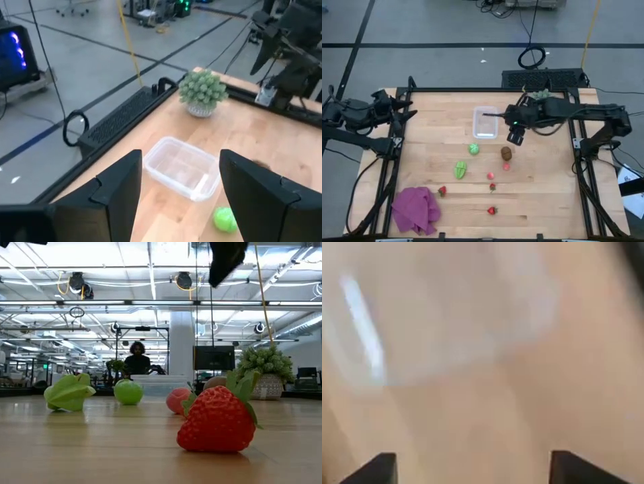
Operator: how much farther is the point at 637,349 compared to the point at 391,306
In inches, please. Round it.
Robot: 3 inches
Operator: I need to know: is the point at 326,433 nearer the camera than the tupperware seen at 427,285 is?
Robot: yes
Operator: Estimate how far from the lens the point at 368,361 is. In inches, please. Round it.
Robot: 13 inches
